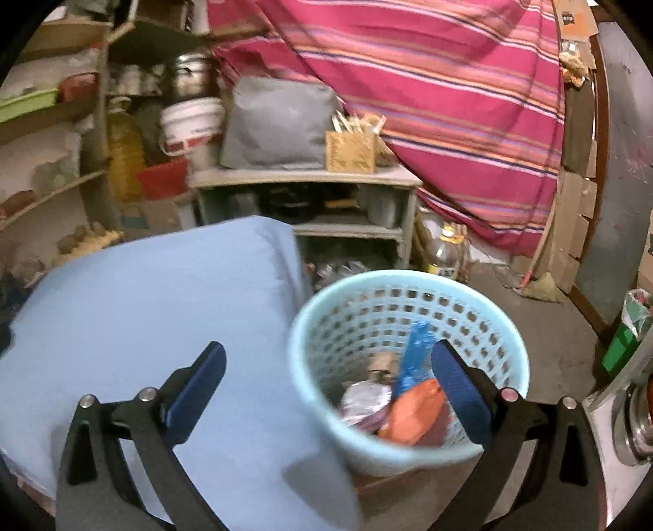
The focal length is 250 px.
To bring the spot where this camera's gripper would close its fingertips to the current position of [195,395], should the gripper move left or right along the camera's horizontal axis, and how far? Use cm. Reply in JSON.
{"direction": "left", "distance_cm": 4.9}

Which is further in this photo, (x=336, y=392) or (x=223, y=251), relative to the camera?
(x=223, y=251)

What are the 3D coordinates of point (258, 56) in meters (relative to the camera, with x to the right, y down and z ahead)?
(-0.311, -0.958, 0.807)

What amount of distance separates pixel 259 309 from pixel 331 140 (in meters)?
0.617

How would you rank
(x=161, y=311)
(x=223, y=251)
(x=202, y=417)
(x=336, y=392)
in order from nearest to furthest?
(x=202, y=417), (x=161, y=311), (x=336, y=392), (x=223, y=251)

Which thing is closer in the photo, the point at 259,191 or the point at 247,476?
the point at 247,476

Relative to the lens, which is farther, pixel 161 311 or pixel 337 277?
pixel 337 277

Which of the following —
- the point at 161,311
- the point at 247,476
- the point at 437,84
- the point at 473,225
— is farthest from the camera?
the point at 473,225

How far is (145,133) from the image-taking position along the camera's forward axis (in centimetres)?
83.5

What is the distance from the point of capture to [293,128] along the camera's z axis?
0.740m

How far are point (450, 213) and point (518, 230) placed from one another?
1.503 feet

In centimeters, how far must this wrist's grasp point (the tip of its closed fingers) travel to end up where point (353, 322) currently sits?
22.1

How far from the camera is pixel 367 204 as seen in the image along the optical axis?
89.0cm

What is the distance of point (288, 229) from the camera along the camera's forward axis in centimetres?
56.3

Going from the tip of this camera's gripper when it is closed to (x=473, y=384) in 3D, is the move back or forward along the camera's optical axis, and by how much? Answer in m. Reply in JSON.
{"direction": "back", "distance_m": 0.059}

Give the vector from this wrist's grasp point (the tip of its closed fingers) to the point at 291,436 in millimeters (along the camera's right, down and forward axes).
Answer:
(-29, 97, 37)

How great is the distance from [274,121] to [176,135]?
0.480 metres

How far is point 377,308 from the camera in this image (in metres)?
0.351

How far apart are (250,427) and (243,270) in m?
0.256

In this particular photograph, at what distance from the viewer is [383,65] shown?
0.787 metres

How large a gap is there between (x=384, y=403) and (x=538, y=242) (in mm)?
1489

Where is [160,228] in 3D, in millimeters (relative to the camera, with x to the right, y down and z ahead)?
(-591, -139, 740)

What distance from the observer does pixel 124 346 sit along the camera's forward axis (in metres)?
0.233

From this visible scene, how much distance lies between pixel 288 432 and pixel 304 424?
1.5cm

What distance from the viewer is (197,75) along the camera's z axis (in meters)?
0.713

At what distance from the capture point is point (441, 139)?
0.916 meters

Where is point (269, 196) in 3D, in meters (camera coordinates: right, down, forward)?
(-0.219, -0.272, 0.912)
